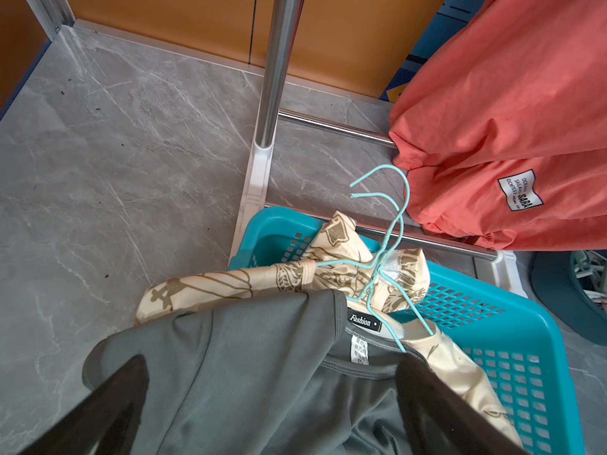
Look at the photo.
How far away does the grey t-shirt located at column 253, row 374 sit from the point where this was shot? Roughly 196mm
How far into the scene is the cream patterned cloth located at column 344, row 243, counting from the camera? Roughly 253mm
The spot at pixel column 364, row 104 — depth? Roughly 519mm
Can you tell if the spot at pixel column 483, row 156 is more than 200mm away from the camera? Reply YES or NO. YES
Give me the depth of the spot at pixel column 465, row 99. Roughly 339mm
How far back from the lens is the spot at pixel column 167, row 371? Roughly 161mm
